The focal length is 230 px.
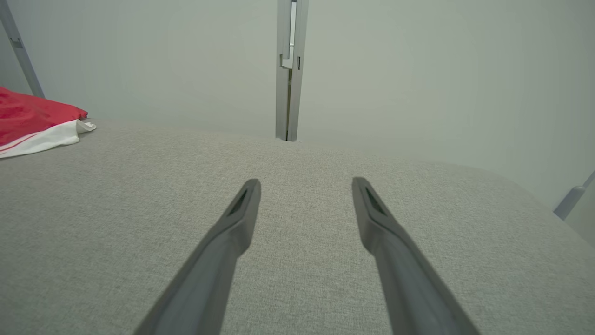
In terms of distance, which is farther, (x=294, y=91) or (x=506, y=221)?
(x=294, y=91)

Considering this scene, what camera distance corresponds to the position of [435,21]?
56.0 cm

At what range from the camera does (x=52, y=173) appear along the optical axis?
0.309 m

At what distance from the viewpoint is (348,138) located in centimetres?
74.9

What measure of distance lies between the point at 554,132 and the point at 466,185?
0.529 m

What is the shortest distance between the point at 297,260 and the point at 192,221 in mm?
125

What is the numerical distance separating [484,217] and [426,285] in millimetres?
336

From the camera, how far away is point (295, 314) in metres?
0.186

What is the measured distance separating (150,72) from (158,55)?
70mm

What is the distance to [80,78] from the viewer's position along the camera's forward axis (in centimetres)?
81.0

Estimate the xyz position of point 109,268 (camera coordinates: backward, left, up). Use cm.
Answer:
(-20.4, 17.3, -9.2)

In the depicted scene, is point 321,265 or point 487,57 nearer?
point 321,265

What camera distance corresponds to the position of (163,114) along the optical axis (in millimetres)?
819

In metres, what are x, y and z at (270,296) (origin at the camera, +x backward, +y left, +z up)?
(-0.195, 0.024, -0.109)

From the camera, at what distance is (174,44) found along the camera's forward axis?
2.274 feet

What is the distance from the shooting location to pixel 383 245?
75mm

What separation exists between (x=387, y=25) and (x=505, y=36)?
0.288 metres

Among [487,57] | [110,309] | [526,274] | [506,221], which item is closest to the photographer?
[110,309]

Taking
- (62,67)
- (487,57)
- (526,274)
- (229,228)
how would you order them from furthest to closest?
1. (62,67)
2. (487,57)
3. (526,274)
4. (229,228)

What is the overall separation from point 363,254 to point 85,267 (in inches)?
10.41

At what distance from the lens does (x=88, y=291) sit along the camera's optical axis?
0.187 m

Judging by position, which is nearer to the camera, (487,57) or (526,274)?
(526,274)

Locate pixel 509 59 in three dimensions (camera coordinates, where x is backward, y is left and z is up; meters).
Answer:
(-0.568, -0.540, 0.279)
